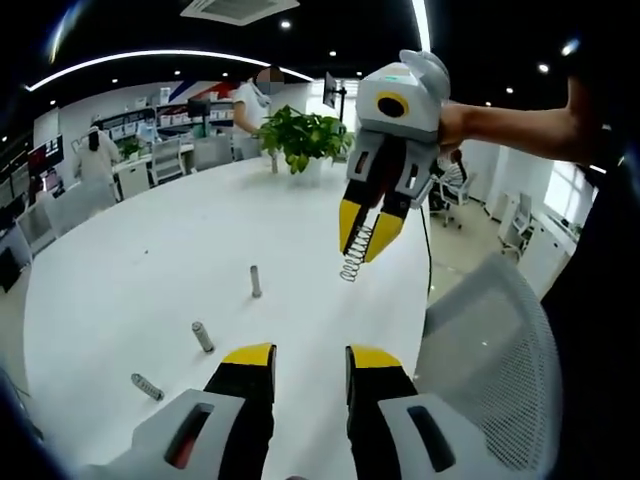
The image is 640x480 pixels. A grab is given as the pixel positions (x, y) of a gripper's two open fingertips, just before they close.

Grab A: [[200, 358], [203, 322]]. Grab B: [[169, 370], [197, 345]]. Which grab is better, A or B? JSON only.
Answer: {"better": "A", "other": "finger_hits_object"}

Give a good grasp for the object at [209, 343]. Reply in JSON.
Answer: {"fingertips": [[196, 348], [210, 330]]}

